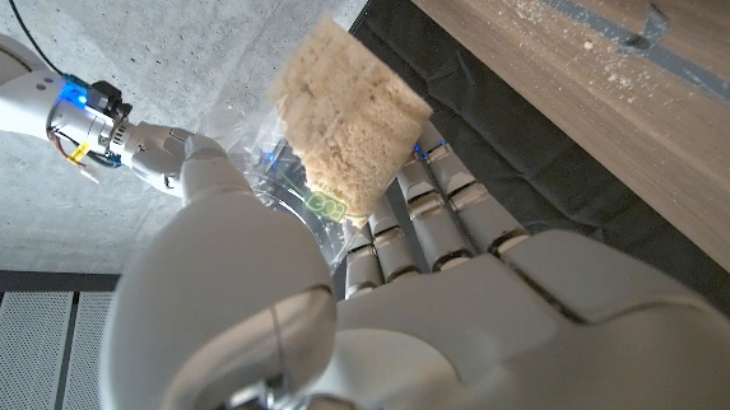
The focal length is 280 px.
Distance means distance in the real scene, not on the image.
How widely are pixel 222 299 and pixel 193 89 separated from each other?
1.017 meters

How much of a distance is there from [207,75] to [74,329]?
1.050 meters

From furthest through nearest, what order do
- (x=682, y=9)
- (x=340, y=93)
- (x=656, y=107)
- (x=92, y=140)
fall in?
(x=92, y=140)
(x=656, y=107)
(x=682, y=9)
(x=340, y=93)

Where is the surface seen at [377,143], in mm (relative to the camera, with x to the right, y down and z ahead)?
(5, -24, 117)

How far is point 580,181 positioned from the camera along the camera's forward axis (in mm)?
416

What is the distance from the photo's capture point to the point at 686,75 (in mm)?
172

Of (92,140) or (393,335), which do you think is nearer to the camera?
(393,335)

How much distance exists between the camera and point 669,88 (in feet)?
0.625

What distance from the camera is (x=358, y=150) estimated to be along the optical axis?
11.7 centimetres

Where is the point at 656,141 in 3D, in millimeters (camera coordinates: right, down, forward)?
(248, -49, 249)

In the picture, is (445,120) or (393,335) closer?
(393,335)

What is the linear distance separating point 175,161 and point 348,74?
330mm

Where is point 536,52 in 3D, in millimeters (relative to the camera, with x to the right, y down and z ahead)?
(188, -154, 317)

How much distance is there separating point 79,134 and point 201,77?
1.956ft

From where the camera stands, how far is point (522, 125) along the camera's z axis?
0.483 m

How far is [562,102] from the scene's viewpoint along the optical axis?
35.7 cm

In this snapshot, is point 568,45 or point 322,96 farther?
point 568,45

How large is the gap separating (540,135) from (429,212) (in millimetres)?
444

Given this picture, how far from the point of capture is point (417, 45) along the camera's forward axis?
0.687 meters

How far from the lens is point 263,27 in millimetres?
818

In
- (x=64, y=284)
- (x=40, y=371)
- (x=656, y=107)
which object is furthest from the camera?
(x=64, y=284)

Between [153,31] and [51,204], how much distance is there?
2.209 ft

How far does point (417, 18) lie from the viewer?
2.318 ft
